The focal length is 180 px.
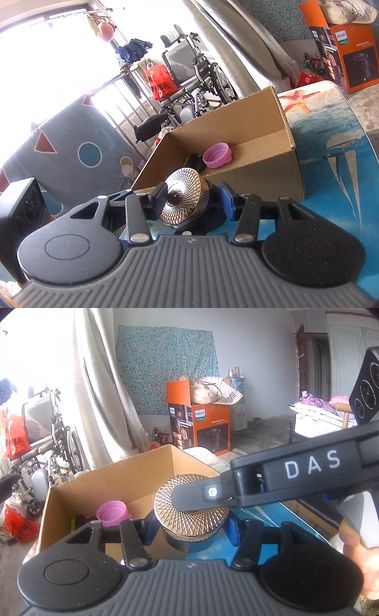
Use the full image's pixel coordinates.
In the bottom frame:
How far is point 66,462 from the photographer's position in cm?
123.9

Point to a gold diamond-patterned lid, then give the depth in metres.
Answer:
(189, 521), 0.119 metres

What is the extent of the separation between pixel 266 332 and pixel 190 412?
8.226ft

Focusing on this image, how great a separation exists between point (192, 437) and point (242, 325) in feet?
7.23

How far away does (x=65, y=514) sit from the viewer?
1.093ft

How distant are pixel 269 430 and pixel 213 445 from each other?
1.15 m

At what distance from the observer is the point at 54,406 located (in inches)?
48.32

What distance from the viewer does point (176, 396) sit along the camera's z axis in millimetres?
1539

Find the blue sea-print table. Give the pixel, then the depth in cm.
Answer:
[280, 517], 33.7 cm

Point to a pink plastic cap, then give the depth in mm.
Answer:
[112, 512], 381 mm

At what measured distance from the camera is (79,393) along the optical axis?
1009 millimetres

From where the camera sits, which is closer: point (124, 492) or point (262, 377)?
point (124, 492)

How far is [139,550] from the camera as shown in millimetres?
67

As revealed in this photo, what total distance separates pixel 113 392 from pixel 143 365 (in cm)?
82.1

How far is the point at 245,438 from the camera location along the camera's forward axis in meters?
2.08

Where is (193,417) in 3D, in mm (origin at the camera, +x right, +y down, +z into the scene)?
(20, -430, 1438)

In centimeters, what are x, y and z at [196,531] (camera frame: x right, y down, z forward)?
(0.4, 4.3, 11.5)

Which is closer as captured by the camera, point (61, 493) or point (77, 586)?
point (77, 586)

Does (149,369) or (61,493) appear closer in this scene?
(61,493)

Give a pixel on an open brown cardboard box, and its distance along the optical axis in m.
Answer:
(113,483), 0.385 m

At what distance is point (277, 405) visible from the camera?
2.88 m
